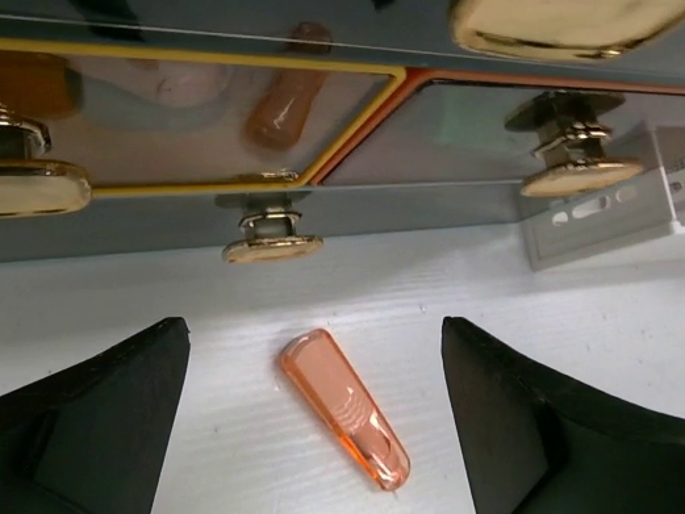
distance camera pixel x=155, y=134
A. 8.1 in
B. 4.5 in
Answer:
B.
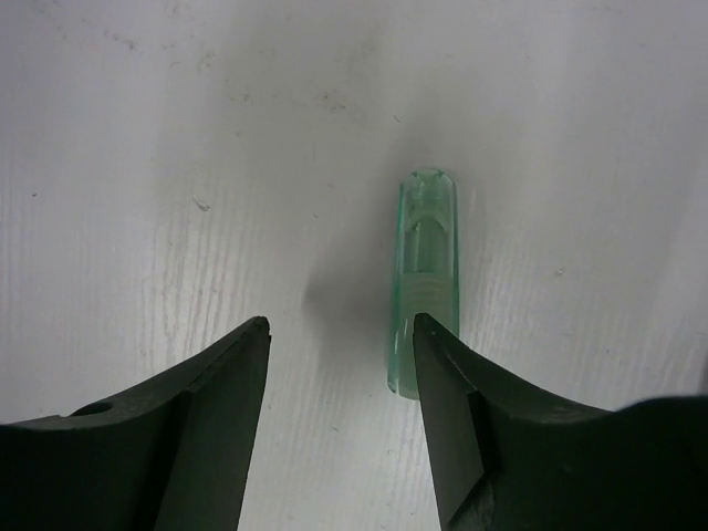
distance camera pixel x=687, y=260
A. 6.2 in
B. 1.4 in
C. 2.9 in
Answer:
A.
